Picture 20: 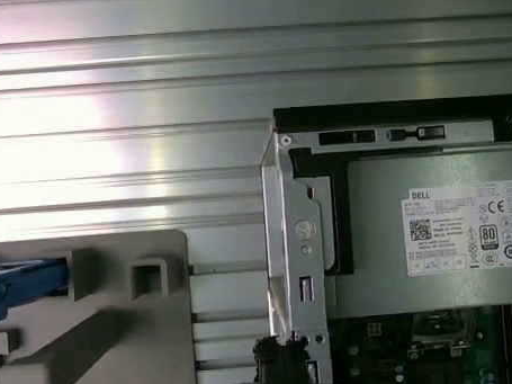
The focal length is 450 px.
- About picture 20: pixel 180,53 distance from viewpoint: 380 mm
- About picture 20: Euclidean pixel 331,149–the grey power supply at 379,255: 57 mm
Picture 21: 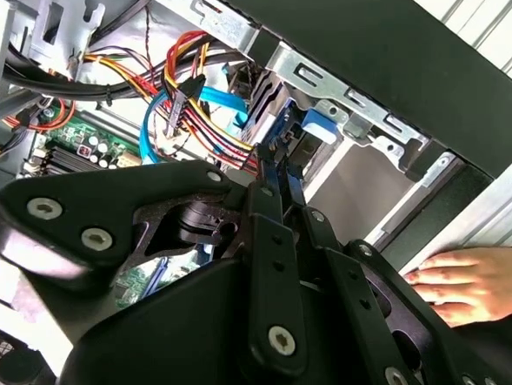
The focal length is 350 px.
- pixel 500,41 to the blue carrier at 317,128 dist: 250 mm
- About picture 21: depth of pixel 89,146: 315 mm
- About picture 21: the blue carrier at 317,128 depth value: 163 mm
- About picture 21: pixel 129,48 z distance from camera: 283 mm
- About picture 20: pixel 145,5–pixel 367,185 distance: 271 mm
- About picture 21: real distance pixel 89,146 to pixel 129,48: 96 mm
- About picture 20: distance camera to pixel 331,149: 210 mm
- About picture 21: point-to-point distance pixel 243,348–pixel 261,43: 115 mm
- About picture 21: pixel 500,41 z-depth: 299 mm
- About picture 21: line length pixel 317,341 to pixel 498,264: 419 mm
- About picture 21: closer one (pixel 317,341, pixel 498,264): Pixel 317,341
